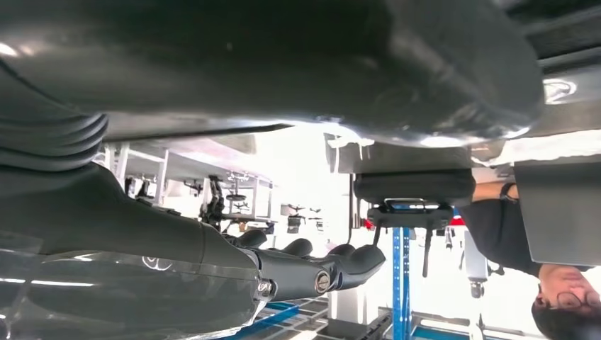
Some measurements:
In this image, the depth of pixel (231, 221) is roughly 2.70 meters.
